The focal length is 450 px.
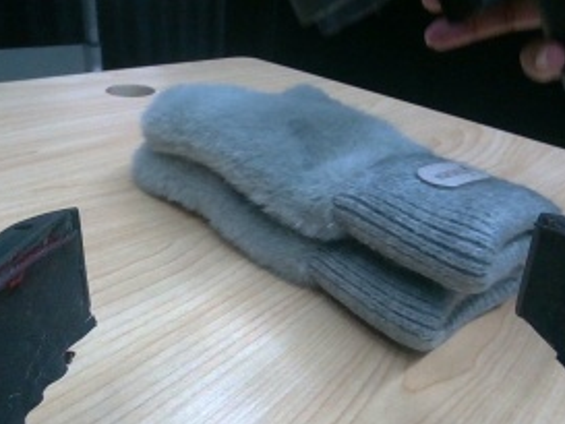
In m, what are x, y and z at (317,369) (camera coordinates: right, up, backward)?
(0.013, -0.059, -0.169)

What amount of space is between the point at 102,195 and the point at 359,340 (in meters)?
0.173

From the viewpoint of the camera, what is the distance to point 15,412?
6.6 cm

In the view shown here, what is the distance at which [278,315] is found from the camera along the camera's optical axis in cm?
19.3

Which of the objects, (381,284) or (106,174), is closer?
(381,284)

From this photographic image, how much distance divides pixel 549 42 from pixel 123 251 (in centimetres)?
21.7

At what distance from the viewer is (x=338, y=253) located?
198mm

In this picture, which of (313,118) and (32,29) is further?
(32,29)

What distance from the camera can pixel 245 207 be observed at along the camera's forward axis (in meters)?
0.227

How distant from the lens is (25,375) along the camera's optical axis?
6.9 centimetres

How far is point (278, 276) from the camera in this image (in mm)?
218

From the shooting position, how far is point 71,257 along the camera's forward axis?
82 millimetres

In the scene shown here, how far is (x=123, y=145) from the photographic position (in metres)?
0.337

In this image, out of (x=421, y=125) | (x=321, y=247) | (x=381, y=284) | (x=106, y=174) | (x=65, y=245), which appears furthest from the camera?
(x=421, y=125)

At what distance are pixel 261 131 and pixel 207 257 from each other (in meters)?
0.068

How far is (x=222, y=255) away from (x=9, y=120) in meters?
0.253

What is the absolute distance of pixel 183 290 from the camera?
20.0 centimetres

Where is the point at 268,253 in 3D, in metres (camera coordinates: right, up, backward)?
(-0.007, -0.020, -0.217)

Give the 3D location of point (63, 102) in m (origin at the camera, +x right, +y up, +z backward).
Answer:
(-0.205, 0.103, -0.409)

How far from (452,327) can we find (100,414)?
0.137m

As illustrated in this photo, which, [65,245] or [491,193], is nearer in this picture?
[65,245]

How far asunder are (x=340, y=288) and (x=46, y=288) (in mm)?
136

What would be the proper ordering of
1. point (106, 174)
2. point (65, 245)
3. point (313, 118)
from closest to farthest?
point (65, 245) → point (313, 118) → point (106, 174)
